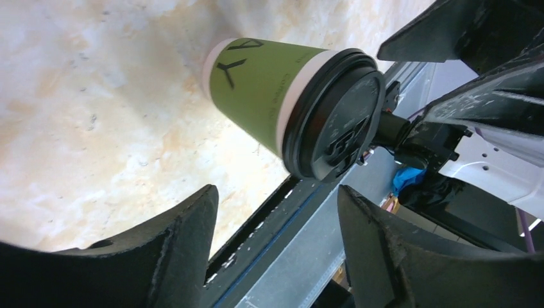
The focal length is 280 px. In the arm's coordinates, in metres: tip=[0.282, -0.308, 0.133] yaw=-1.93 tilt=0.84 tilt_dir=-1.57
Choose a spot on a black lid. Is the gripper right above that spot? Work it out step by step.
Black lid: pixel (335, 115)
Spot straight below the gripper: (167, 119)
Offset right in the picture: about 0.044 m
Offset up in the picture: about 0.030 m
Picture right, in the arm's axes = (cos(yaw), sin(yaw)) = (cos(-1.93), sin(-1.93)) = (-0.352, -0.936)
Picture up, in the arm's axes = (-sin(yaw), cos(yaw)) = (0.936, -0.352)
Move = offset right * picture right + offset up * picture up = 0.044 * (-0.352, -0.936) + 0.030 * (0.936, -0.352) = (0.013, -0.052) m
Target = tip + move = (0.282, -0.308) + (0.013, -0.052) = (0.295, -0.360) m
Length of the move = sqrt(0.013^2 + (-0.052)^2) = 0.054 m
Lined up (within 0.02 m)? 0.054 >= 0.02, so no
